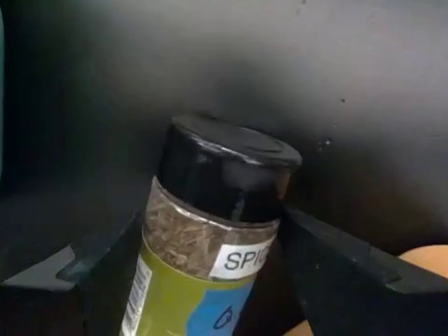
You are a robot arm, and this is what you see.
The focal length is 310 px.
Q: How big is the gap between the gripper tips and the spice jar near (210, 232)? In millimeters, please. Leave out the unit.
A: 26
